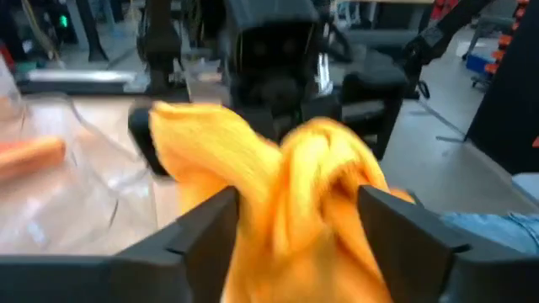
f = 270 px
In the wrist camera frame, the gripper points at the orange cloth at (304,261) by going down.
